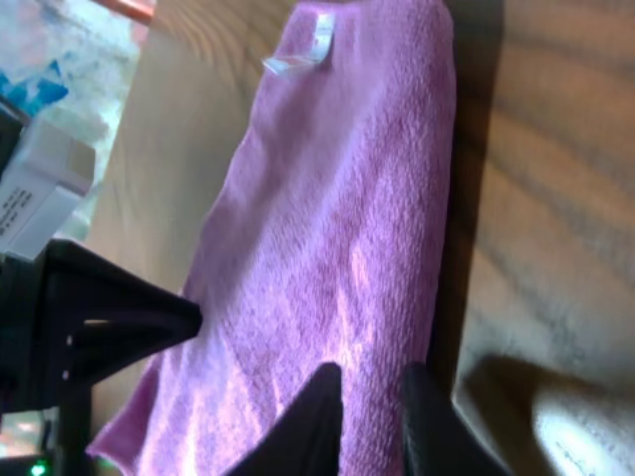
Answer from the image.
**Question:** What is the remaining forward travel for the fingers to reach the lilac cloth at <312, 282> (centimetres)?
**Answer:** 4.9

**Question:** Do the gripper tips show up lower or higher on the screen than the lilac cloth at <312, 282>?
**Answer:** lower

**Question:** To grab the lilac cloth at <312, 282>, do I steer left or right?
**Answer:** left

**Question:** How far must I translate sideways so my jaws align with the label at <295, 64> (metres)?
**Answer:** left: 0.033

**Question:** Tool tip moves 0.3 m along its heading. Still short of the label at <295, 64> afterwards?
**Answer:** no

